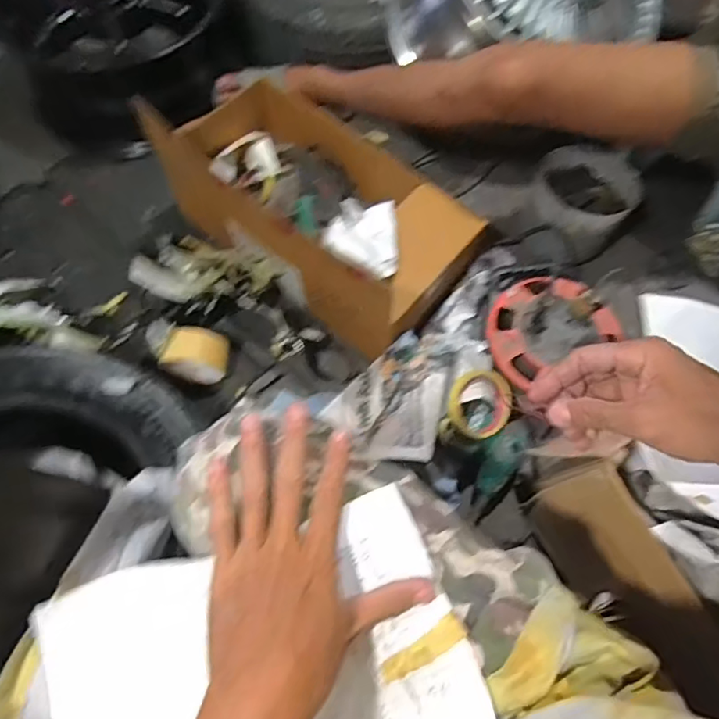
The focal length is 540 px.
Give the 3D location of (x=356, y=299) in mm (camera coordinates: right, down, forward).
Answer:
(-4, -80, 721)

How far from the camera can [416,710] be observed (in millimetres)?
372

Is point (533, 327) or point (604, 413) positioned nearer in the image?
point (604, 413)

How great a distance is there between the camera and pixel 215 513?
34.8cm

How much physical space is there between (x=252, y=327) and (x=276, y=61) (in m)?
0.540

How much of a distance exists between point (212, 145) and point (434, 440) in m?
0.601

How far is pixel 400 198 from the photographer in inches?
33.28

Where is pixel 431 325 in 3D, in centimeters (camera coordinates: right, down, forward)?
(11.7, -5.5, 88.0)

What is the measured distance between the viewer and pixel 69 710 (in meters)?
0.376

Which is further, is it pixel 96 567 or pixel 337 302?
pixel 337 302

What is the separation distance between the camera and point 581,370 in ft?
1.305

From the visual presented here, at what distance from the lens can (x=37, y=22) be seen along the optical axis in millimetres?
922

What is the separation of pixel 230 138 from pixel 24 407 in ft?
1.734

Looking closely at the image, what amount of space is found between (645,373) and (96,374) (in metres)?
0.604

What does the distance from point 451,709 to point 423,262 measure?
56.0cm

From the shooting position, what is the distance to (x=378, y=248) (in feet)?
2.454

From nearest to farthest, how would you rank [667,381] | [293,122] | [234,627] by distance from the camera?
[234,627]
[667,381]
[293,122]

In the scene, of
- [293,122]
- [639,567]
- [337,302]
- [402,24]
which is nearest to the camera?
[639,567]

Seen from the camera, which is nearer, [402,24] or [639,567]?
[639,567]

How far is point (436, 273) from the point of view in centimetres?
77.5

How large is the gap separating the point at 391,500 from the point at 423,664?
0.351 feet

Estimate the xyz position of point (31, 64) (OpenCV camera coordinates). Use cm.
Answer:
(-57.1, -51.4, 94.3)

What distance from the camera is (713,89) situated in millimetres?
717
